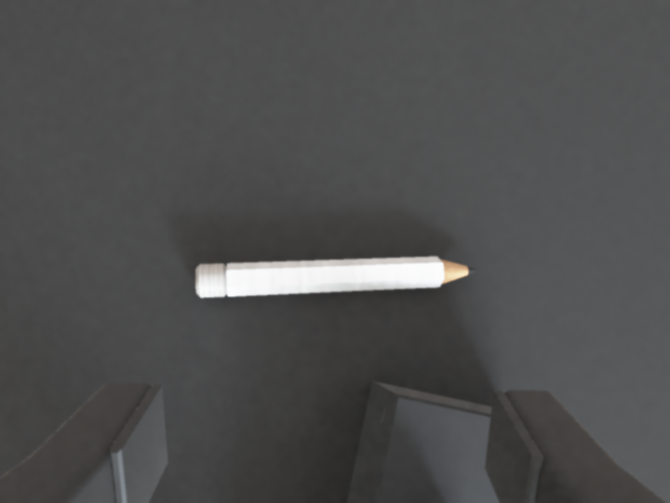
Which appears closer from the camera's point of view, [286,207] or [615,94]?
[286,207]

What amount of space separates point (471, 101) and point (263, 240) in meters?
0.085

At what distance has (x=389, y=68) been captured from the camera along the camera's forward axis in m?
0.168

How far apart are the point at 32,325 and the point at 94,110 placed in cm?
6.5

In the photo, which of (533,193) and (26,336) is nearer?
(26,336)

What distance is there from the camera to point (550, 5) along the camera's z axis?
182mm

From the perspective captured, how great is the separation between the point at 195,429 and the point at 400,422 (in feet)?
0.194

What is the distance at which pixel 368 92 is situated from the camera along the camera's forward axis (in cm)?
16.6

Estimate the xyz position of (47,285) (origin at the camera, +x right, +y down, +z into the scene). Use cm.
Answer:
(-8.1, 1.0, 14.2)

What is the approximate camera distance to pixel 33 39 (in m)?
0.150

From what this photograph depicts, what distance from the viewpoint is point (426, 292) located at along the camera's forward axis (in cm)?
16.1

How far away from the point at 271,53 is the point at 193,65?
0.98 inches

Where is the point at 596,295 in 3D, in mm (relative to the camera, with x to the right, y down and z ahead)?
(89, 15, 172)

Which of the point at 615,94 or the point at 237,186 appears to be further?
the point at 615,94

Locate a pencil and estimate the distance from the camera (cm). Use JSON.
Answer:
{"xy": [325, 276], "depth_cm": 14.7}

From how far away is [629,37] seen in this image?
186 millimetres

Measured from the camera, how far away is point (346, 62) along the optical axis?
0.544 feet

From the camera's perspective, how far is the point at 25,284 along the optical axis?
0.464 ft
